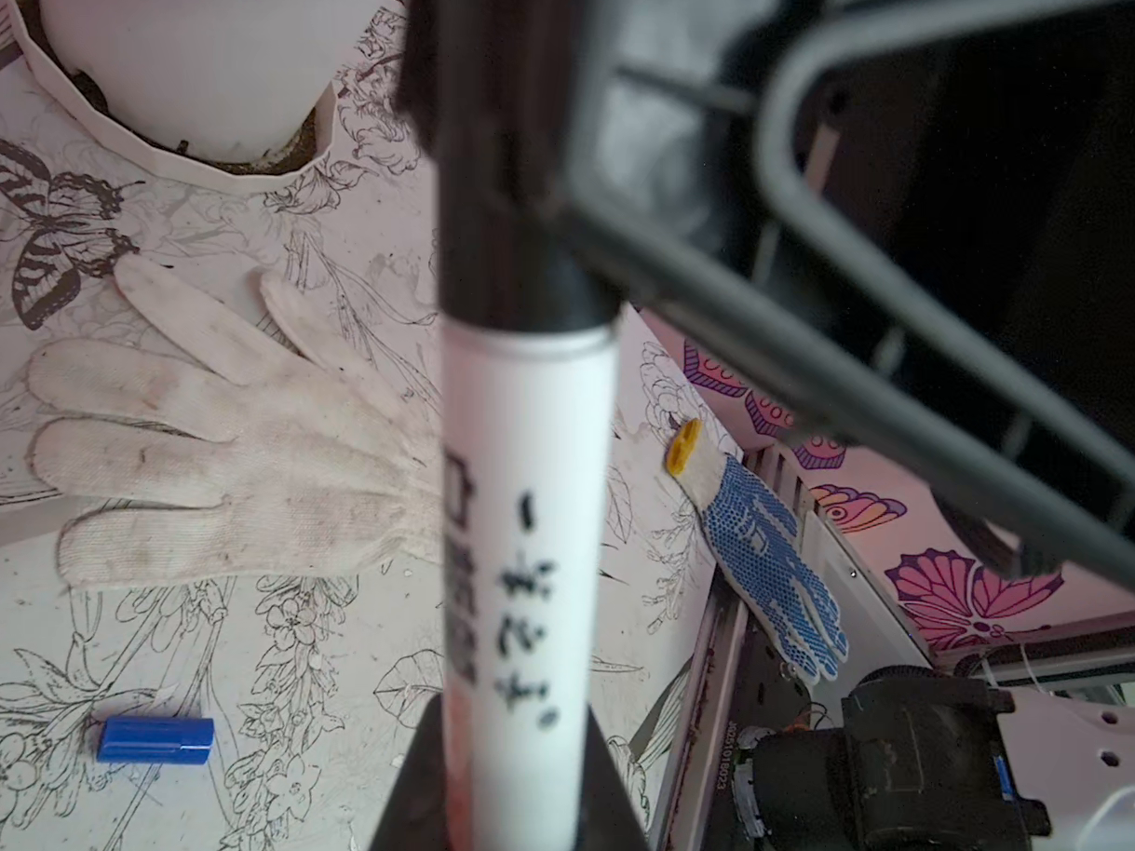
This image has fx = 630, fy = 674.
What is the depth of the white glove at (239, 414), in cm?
28.0
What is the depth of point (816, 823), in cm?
33.4
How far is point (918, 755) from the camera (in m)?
0.304
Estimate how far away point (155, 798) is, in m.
0.214
